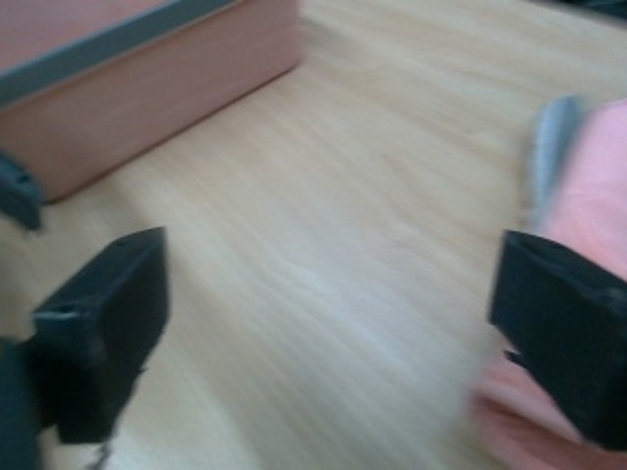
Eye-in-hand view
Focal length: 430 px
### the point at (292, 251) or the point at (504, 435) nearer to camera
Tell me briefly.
The point at (504, 435).

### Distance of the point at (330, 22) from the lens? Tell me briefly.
Looks like 15.7 in.

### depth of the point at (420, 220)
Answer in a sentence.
The camera is 9.6 in from the point at (420, 220).

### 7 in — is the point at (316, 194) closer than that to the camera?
No

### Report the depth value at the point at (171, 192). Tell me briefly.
Depth: 10.6 in.

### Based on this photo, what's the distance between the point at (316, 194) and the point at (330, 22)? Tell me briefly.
Straight line: 8.8 in.

